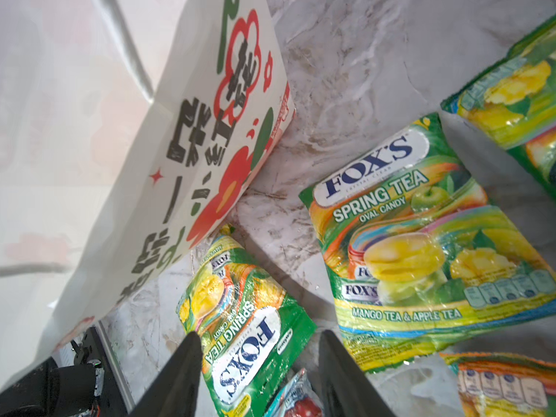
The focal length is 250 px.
distance from camera to the green-yellow packet at (248, 327), in cm? Answer: 24.7 cm.
So how far is the green-yellow packet at (248, 327) from the spot at (429, 15), in cm? Answer: 34.6 cm.
Compared with the spot at (182, 274), is the spot at (263, 383) closer to the camera? Answer: Yes.
In this picture, how far from the camera is the spot at (429, 15), in cm? Answer: 25.7 cm.
